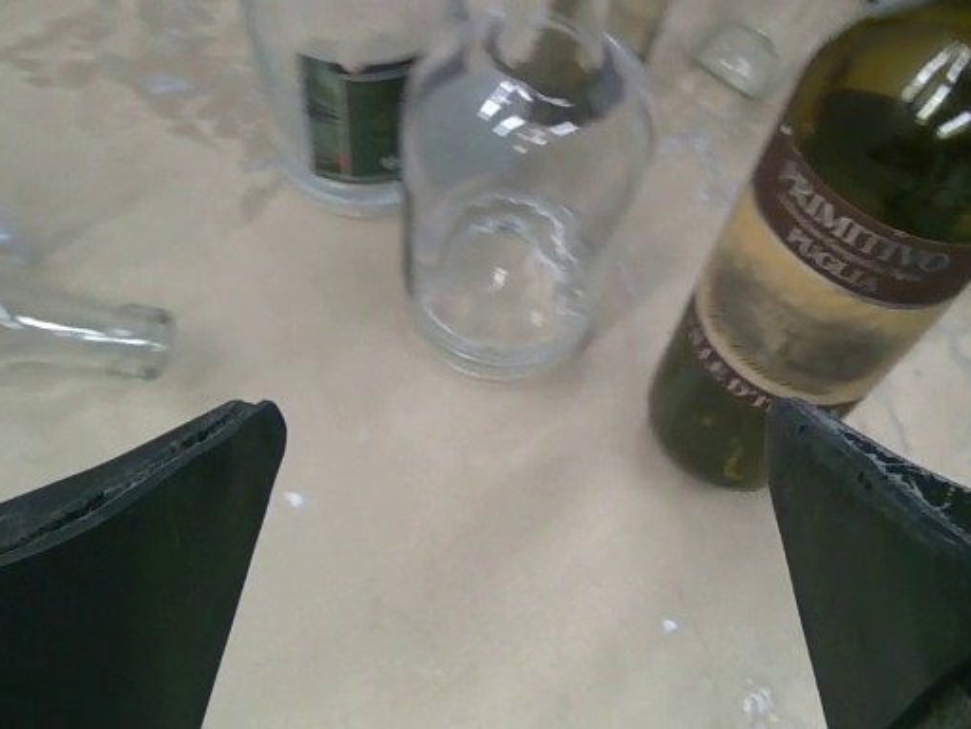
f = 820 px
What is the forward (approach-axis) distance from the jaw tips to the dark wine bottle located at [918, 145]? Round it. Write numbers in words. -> eight centimetres
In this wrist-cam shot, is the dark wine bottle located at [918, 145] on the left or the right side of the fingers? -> right
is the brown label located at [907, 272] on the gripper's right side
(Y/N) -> Y
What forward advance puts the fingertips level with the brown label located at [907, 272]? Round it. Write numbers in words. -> seven centimetres
